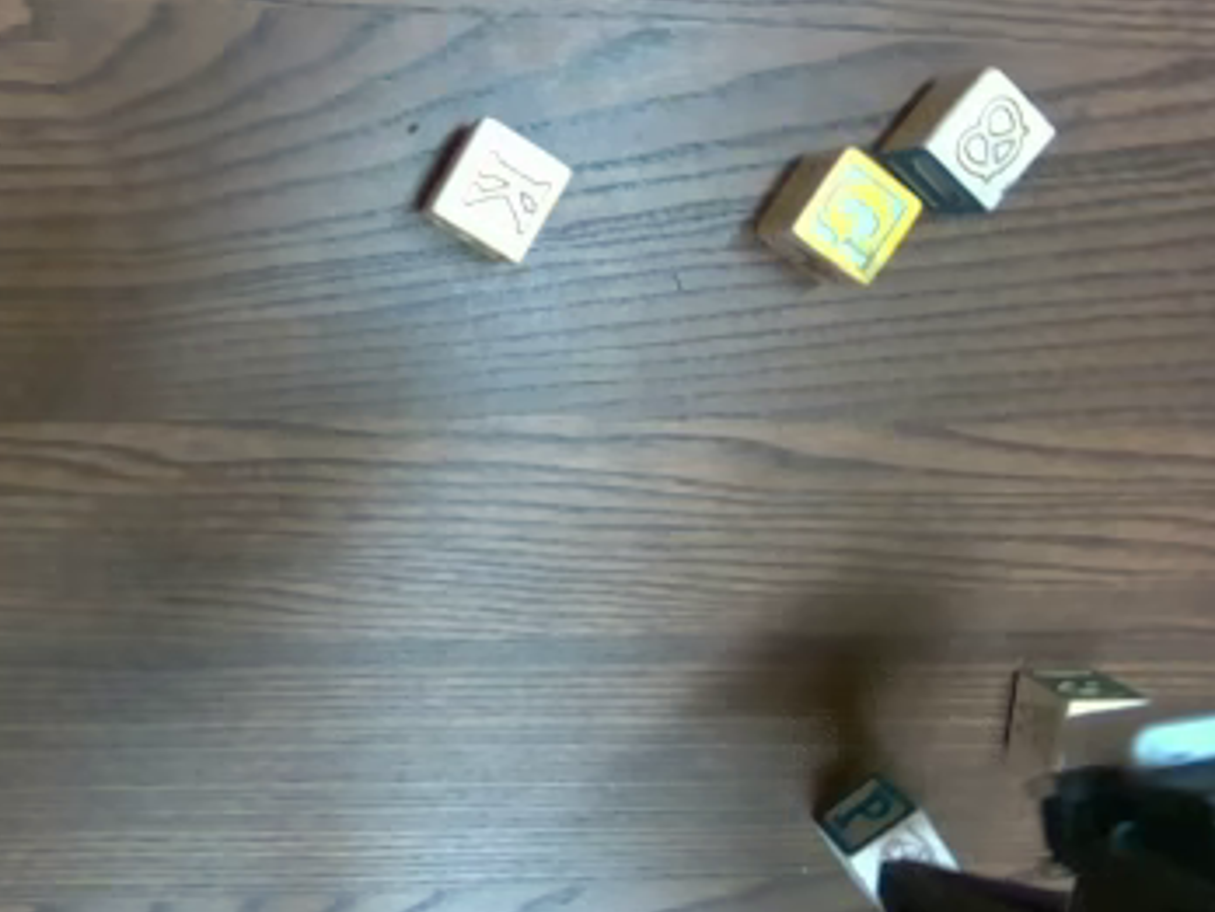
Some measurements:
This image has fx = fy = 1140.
Give me the width of the yellow wooden cube at (839, 218), please.
3.7 cm
Can you estimate how wide the pale cream wooden cube at (497, 197) actually is?
3.0 cm
From where this photo was taken, how far away is the pale cream wooden cube at (497, 197)?
31.5 cm
